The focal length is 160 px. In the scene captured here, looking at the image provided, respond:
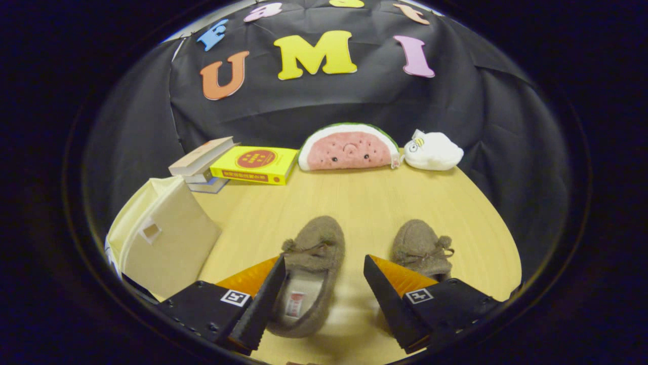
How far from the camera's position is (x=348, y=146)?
448mm

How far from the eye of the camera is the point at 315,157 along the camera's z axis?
46.5cm

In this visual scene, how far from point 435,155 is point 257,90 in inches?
31.92

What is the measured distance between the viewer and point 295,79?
1.911 ft

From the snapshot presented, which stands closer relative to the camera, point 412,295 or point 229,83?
point 412,295

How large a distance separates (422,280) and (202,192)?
0.631 metres

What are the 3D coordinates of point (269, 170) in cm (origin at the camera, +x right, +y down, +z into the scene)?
(-17.0, -5.1, 44.8)

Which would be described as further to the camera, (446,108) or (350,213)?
(446,108)

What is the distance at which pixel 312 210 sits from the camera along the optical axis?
0.359m

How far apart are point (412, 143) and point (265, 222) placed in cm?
50.6

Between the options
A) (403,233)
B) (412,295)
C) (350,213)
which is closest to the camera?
(412,295)

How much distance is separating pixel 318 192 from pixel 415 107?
2.216ft

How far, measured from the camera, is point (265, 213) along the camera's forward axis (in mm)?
360

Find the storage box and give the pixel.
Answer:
(162, 249)

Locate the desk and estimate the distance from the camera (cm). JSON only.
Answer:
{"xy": [364, 203], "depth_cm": 36.3}

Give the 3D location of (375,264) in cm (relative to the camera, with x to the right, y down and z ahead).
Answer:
(4.0, 7.7, 11.9)

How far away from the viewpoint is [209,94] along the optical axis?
579mm

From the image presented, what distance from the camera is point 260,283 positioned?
0.281 ft

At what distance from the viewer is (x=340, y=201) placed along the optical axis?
379 millimetres
